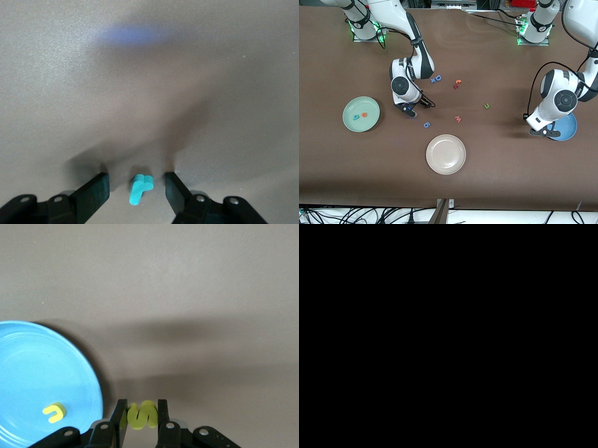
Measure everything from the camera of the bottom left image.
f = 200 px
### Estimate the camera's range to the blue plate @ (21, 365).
approx. 25.6 centimetres

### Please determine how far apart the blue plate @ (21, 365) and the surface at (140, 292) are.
approx. 18.1 centimetres

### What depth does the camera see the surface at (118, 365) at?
approx. 24.8 centimetres

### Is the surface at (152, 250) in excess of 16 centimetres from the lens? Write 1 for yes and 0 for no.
1

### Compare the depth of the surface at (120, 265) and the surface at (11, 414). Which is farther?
the surface at (11, 414)

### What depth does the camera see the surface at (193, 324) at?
approx. 22.9 centimetres

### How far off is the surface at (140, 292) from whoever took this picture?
approx. 22.9 centimetres

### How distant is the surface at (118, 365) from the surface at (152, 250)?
approx. 14.2 centimetres

